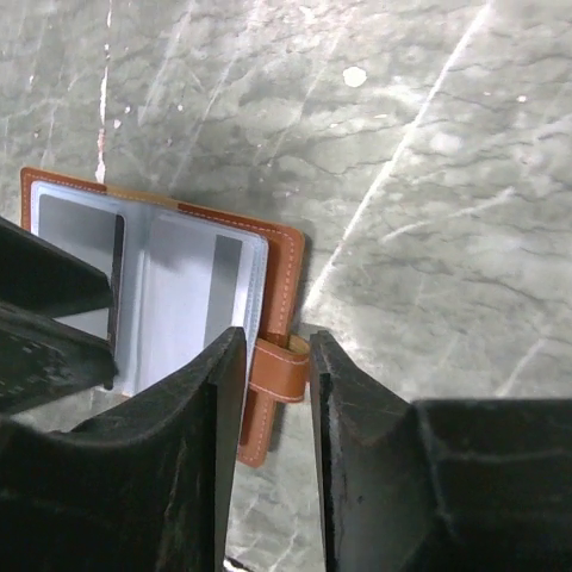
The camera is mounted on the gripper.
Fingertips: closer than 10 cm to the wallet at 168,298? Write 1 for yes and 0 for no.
1
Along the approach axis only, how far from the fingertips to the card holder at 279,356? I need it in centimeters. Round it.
Estimated 1 cm.
